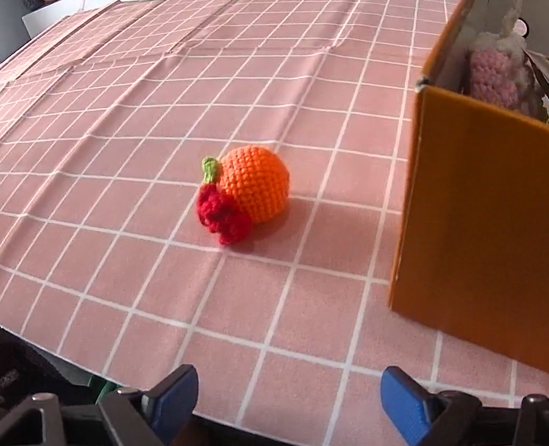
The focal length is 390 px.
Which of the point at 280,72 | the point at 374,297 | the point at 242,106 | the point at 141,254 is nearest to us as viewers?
the point at 374,297

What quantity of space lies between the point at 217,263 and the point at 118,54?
0.39m

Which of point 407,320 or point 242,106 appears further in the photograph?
point 242,106

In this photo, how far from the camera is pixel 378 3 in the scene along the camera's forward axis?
0.43 m

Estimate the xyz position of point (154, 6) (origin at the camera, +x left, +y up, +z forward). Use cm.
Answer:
(21.2, 39.1, 59.4)

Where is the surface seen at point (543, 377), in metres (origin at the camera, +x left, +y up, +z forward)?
(-0.124, -0.067, 0.138)

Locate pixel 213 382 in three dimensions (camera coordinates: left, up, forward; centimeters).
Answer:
(2.8, -7.1, 16.5)

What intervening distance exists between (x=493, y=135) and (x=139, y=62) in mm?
431

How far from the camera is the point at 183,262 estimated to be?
213mm

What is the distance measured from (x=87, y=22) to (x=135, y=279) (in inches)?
27.03

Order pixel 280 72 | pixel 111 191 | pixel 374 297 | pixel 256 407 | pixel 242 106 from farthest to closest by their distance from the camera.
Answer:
pixel 280 72 → pixel 242 106 → pixel 111 191 → pixel 374 297 → pixel 256 407

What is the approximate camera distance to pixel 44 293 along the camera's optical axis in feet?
0.71

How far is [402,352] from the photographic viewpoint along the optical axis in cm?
16.1

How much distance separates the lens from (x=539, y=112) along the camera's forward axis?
0.20 m

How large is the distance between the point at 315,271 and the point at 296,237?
0.082 ft

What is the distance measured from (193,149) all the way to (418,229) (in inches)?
7.77

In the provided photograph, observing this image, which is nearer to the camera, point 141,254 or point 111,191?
point 141,254

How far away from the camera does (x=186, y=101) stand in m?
0.33

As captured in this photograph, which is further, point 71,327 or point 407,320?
point 71,327

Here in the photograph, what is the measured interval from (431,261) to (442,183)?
38mm

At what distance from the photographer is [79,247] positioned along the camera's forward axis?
0.24 meters

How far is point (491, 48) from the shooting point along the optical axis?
176mm

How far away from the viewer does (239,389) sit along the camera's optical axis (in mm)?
161
